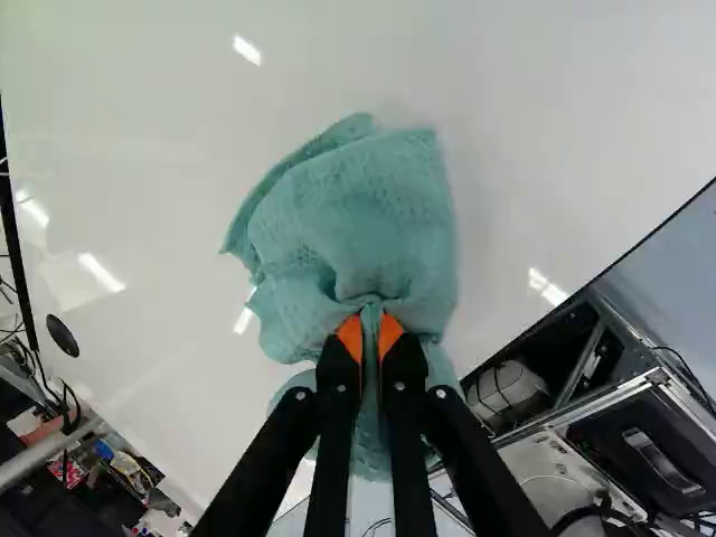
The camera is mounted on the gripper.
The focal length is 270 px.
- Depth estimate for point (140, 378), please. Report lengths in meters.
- 0.406m
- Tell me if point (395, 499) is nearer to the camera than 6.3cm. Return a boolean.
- False
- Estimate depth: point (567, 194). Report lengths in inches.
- 5.7in
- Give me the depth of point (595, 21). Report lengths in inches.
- 4.6in
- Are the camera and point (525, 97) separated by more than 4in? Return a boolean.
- True
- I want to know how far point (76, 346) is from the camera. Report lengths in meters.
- 0.453m
